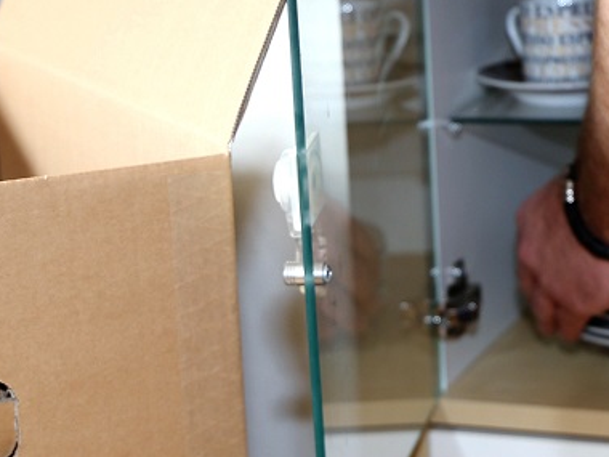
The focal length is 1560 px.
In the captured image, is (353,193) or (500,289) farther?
(500,289)

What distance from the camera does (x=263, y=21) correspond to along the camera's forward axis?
87cm

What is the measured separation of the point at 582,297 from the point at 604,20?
337 millimetres

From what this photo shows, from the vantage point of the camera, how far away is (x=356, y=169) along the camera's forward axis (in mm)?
1076

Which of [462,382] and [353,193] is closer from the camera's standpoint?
[353,193]

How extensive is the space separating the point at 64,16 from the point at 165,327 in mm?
392

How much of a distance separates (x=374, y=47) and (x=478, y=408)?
0.36 meters

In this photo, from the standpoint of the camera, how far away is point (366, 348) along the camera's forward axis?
1077mm

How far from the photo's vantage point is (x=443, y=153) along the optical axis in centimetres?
135

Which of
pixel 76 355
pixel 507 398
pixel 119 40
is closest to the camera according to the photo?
pixel 76 355

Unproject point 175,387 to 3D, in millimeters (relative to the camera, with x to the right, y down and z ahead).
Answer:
(-67, 83, 807)

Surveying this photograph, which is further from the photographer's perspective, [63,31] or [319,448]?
[63,31]

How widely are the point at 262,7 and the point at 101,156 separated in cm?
19

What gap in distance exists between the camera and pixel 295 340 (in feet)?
4.67

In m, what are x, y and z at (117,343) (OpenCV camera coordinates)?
(-0.10, 0.06, 0.79)

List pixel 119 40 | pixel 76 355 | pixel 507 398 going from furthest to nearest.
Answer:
pixel 507 398 > pixel 119 40 > pixel 76 355

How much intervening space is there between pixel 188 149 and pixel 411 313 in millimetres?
431

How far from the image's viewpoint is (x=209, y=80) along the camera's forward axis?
0.87 meters

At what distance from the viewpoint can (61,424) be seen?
778mm

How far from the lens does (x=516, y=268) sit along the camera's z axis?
1.55m

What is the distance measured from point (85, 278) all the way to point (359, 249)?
0.34 meters

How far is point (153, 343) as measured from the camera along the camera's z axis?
799mm

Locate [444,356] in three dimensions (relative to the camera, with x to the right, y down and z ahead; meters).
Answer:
(0.12, 0.11, 1.35)
